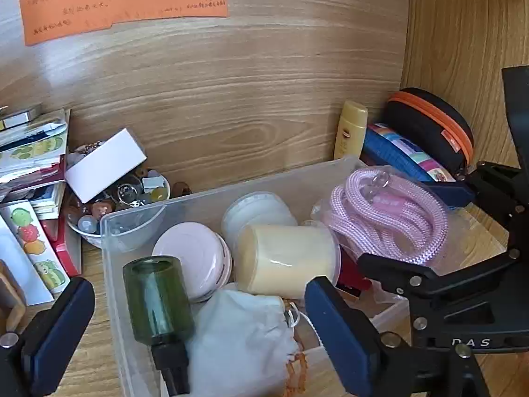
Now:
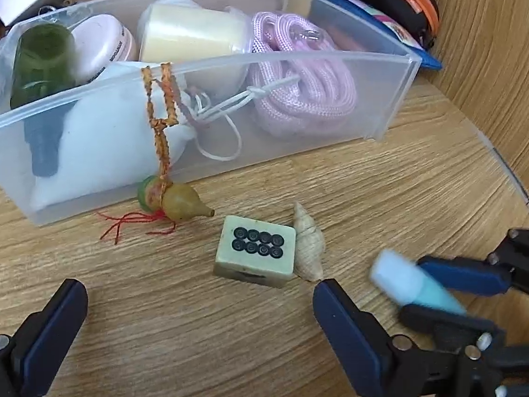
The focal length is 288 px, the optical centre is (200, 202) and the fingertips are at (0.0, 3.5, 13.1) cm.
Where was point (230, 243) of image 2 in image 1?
out of view
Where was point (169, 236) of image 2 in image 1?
out of view
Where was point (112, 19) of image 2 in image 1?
[207, 232]
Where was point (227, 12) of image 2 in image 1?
[317, 226]
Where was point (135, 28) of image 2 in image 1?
[225, 230]
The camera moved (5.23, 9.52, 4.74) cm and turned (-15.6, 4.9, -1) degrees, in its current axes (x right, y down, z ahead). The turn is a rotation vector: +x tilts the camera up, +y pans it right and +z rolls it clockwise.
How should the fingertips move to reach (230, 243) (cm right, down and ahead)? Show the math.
Same point in image 1: out of view, so can't triangulate
Depth by eye ≈ 12.3 cm
Right of the camera = (x - centre x) · depth / focal length = (230 - 200) · 12.3 / 288 = 1.3 cm
Down from the camera = (y - centre y) · depth / focal length = (243 - 202) · 12.3 / 288 = 1.8 cm
From the fingertips = (right, down, depth) - fingertips = (1.3, 1.8, 12.3) - (0.0, 3.5, 13.1) = (1.3, -1.7, -0.8) cm
Is that point where the fingertips would close? no
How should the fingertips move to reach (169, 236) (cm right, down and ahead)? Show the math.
Same point in image 1: out of view, so can't triangulate
Depth by eye ≈ 14.3 cm
Right of the camera = (x - centre x) · depth / focal length = (169 - 200) · 14.3 / 288 = -1.5 cm
Down from the camera = (y - centre y) · depth / focal length = (236 - 202) · 14.3 / 288 = 1.7 cm
From the fingertips = (right, down, depth) - fingertips = (-1.5, 1.7, 14.3) - (0.0, 3.5, 13.1) = (-1.5, -1.8, 1.2) cm
Is that point where the fingertips would close? no
